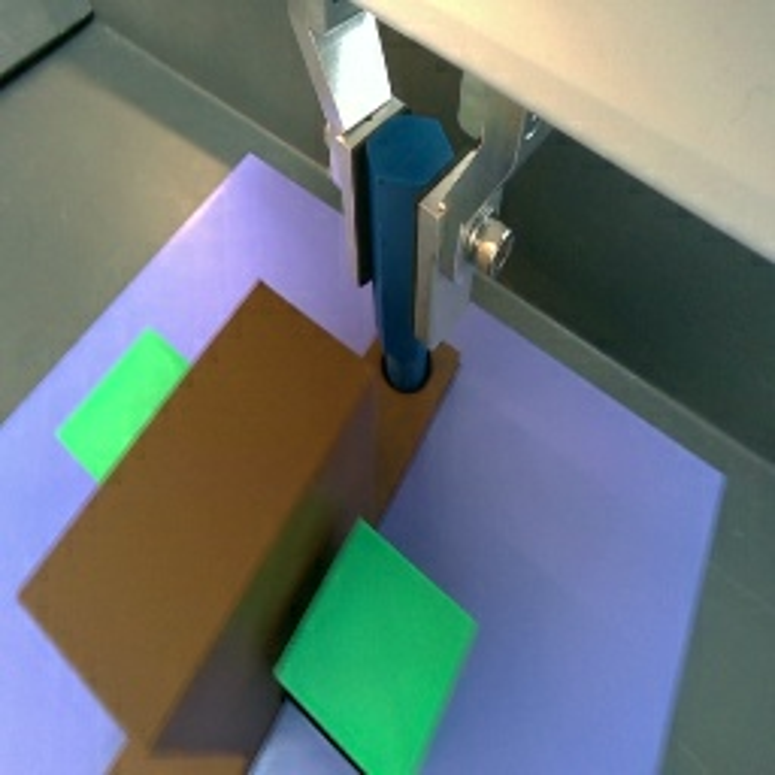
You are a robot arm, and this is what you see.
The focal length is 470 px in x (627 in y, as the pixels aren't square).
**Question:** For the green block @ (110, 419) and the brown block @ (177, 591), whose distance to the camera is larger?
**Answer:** green block

